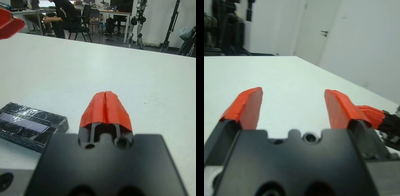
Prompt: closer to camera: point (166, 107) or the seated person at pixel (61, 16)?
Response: Point (166, 107)

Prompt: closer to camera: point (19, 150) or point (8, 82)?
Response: Point (19, 150)

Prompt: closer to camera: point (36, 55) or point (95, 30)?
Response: Point (36, 55)

